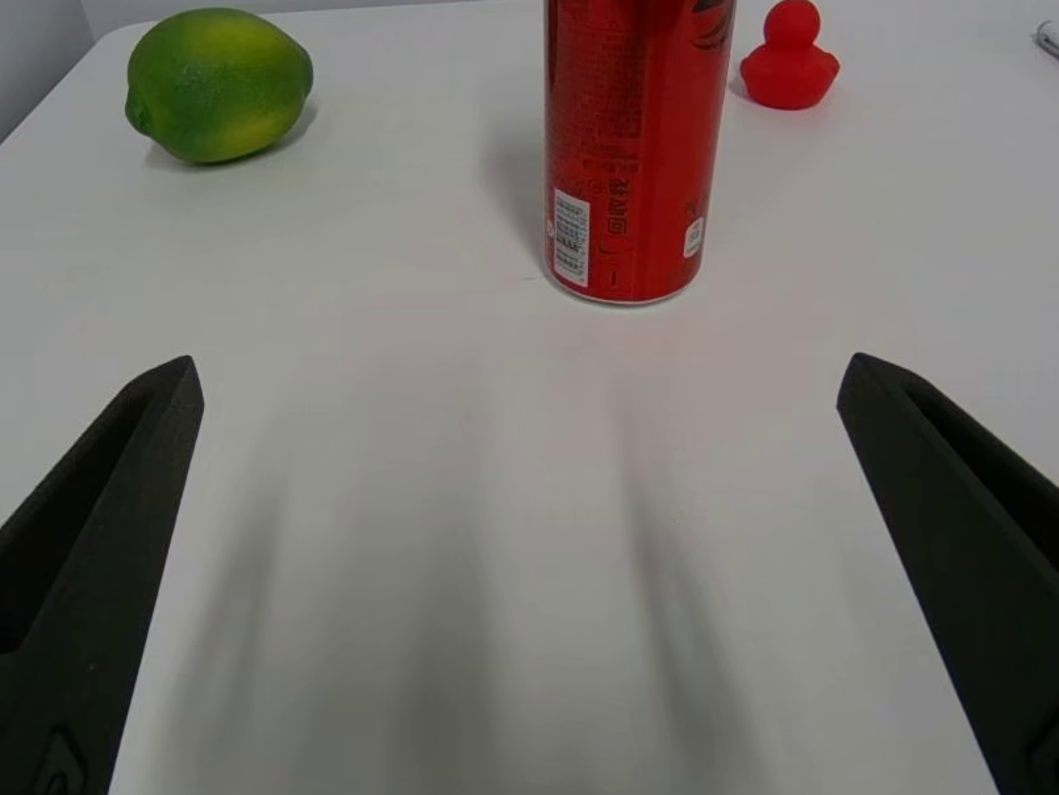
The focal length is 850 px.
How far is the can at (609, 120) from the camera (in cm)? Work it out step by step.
Actual size ≈ 5.5 cm
Edges: (545, 120), (720, 121)
Size in the image = √((720 - 545)² + (121 - 120)²) = 175 px
Depth = focal length × actual size / size in the image = 850 × 5.5 / 175 = 26.7 cm
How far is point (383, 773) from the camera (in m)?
0.186
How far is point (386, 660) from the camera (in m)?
0.207
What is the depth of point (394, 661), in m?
0.206
